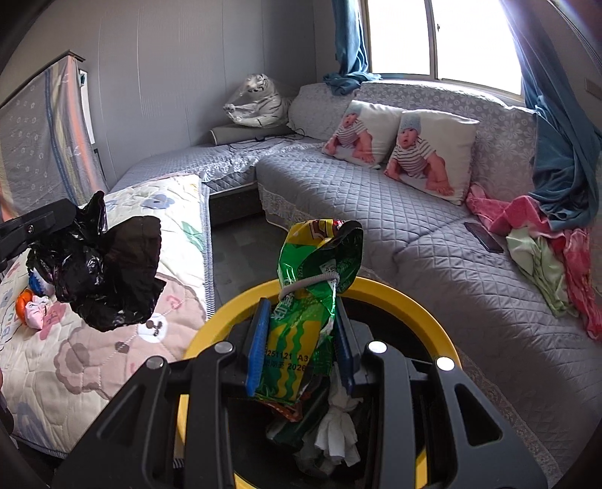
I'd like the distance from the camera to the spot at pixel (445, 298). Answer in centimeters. Maybe 40.3 cm.
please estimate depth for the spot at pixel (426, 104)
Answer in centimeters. 86.0 cm, roughly.
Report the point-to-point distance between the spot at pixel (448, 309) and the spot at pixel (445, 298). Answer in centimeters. Best guess: 2.5 cm.
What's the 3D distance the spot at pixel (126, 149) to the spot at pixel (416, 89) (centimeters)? I get 223.6 cm.
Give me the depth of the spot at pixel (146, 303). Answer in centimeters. The camera is 9.2 cm from the spot at pixel (146, 303).
